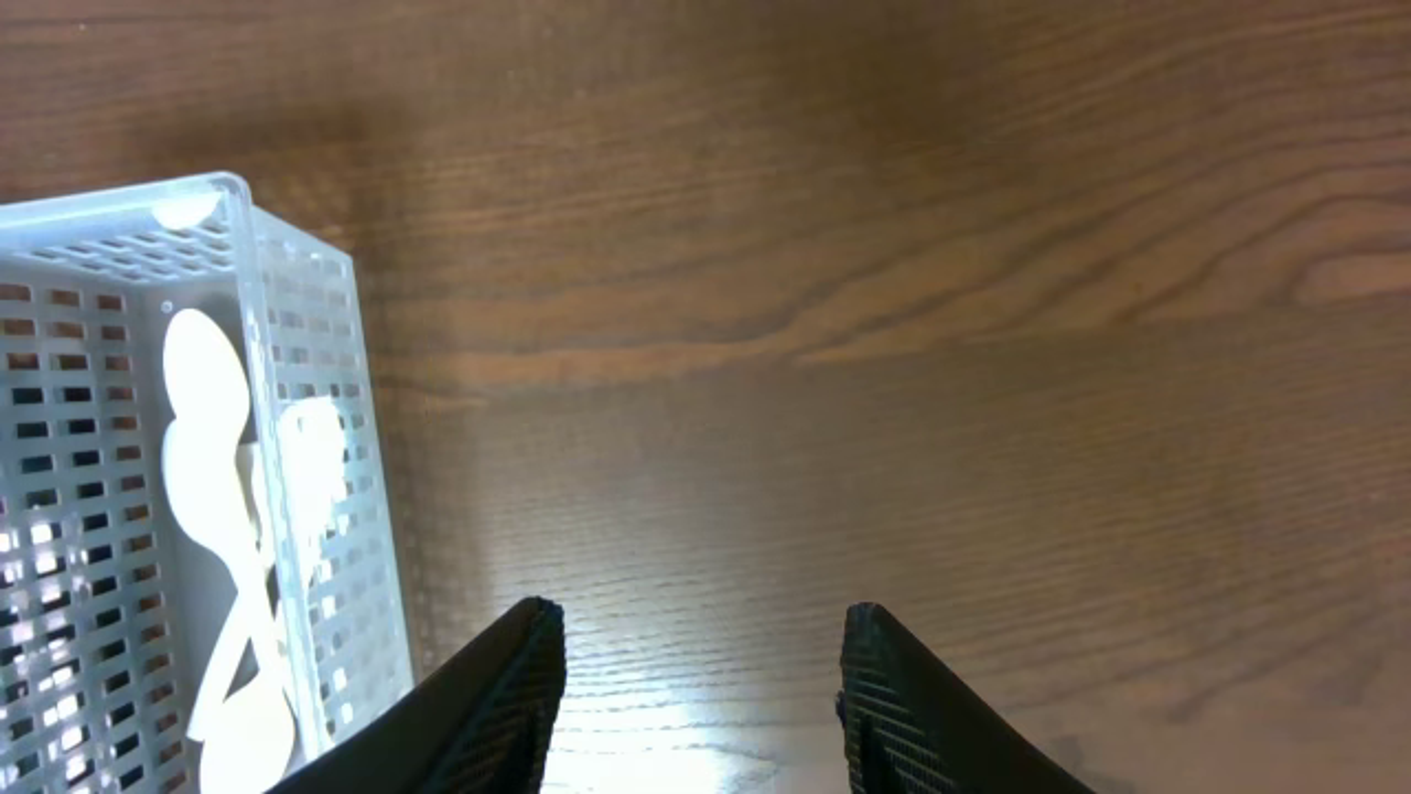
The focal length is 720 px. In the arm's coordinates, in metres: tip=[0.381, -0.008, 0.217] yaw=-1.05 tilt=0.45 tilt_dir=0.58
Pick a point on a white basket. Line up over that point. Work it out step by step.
White basket: pixel (120, 254)
Where the gripper would land: (715, 483)
Gap right in the picture ≈ -0.236 m
Gap up in the picture ≈ 0.093 m
Picture right, in the arm's axes = (cos(yaw), sin(yaw)) = (cos(-1.05), sin(-1.05)) = (0.498, -0.867)
Picture up, in the arm's axes = (-sin(yaw), cos(yaw)) = (0.867, 0.498)
Move = gap right · picture right + gap up · picture up = -0.236 · (0.498, -0.867) + 0.093 · (0.867, 0.498) = (-0.037, 0.251) m
New position = tip + move = (0.381, -0.008) + (-0.037, 0.251) = (0.344, 0.243) m
Length of the move = √((-0.037)² + 0.251²) = 0.254 m
Already lined up (within 0.02 m)? 0.254 ≥ 0.02, so no
